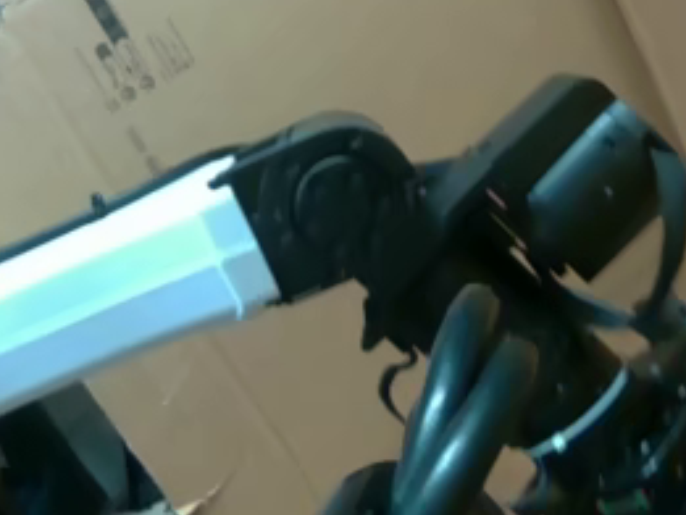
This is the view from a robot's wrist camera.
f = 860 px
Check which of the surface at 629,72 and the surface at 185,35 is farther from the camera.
surface at 629,72
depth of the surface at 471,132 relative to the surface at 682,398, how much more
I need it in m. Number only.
0.708
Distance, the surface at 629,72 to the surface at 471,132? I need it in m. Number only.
0.222
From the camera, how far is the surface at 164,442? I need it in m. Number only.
0.978
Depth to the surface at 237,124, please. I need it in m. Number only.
0.965
